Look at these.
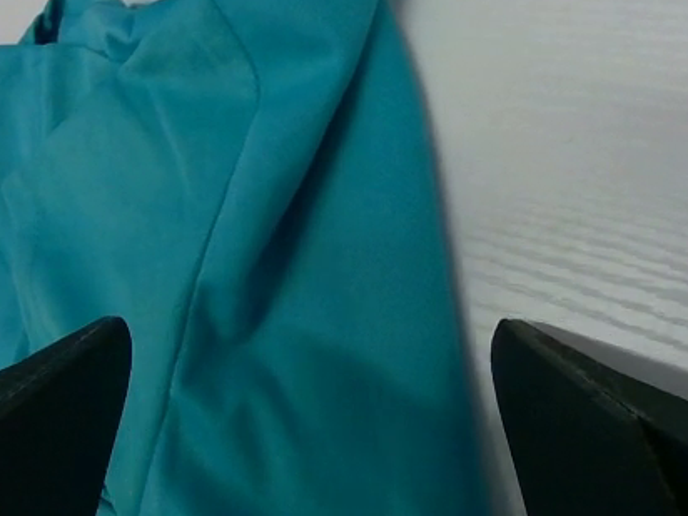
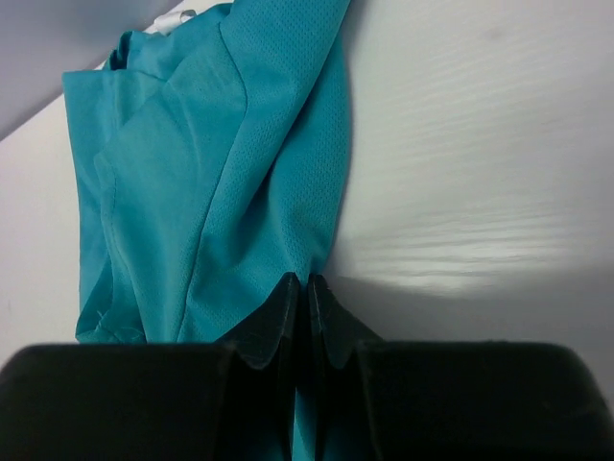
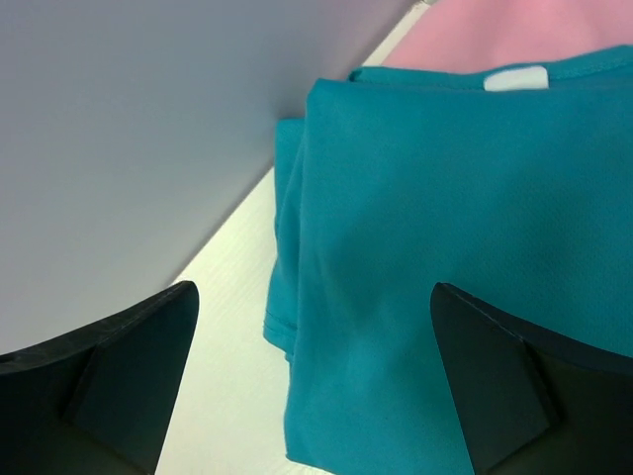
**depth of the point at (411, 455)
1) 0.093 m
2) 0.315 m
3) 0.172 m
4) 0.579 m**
3

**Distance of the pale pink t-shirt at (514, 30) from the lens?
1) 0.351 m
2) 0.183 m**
2

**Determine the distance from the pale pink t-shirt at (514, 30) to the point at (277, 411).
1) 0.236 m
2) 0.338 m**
1

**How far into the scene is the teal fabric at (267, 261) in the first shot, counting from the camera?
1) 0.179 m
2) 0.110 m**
1

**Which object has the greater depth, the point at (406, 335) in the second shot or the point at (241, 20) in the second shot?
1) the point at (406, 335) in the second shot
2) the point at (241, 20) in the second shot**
2

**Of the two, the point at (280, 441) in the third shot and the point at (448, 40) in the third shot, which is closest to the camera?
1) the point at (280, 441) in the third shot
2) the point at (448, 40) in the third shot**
2

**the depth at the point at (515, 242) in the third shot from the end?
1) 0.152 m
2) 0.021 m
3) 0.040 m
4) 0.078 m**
1

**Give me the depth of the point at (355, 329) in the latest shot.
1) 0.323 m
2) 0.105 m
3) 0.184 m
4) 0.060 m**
3

